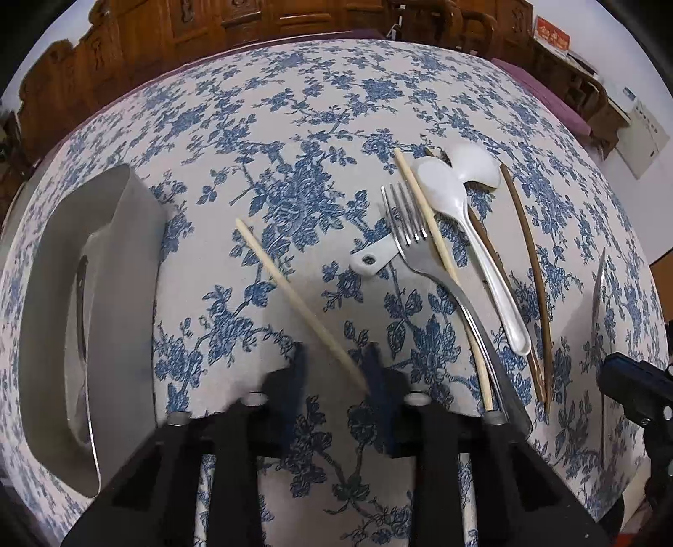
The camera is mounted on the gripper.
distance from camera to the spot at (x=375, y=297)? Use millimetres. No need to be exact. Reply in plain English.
It's 140 mm away.

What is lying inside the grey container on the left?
A metal utensil

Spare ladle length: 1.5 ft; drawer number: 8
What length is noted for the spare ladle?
1.5 ft

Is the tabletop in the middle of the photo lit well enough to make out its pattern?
Yes, the pattern is clear

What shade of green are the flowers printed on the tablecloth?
They're blue, not green

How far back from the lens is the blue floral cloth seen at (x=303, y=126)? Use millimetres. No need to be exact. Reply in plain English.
Its depth is about 198 mm.

